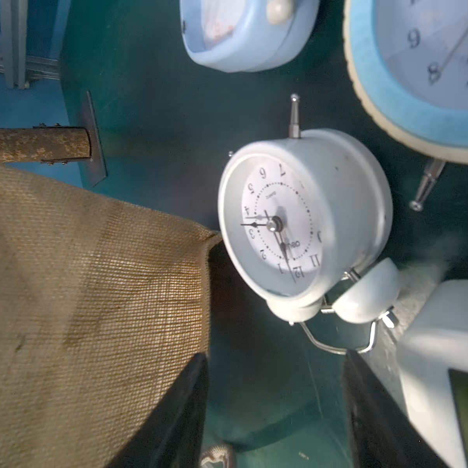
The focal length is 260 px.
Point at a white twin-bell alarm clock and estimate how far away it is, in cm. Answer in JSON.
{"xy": [303, 218], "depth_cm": 11.5}
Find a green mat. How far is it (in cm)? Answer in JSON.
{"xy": [156, 101], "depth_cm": 28.5}
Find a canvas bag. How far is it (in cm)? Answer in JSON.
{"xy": [46, 263], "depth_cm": 15.4}
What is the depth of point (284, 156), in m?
0.107
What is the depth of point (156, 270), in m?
0.193
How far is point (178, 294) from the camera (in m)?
0.198
